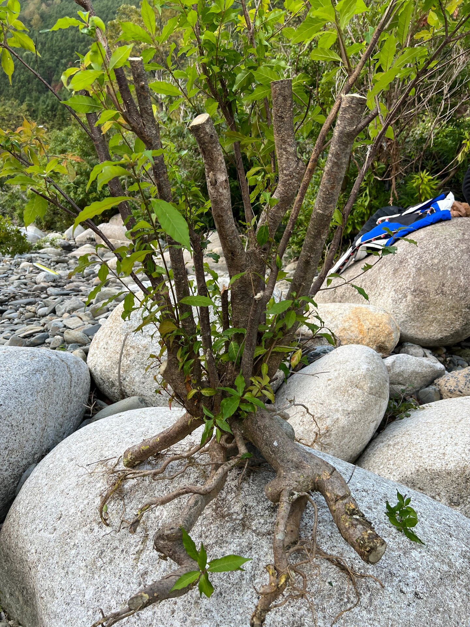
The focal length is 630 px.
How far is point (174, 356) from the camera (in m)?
1.087
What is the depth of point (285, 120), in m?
0.894
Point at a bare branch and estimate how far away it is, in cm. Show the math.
Location: (328, 192)
Opposite edges: (298, 293), (354, 94)
Span in the image = sqrt((354 - 298)^2 + (293 - 94)^2) = 207 px
Actual span ≈ 30.8 cm
Distance from the camera = focal length * actual span / span in the image = 630 * 30.8 / 207 = 93.7 cm
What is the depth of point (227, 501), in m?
1.130
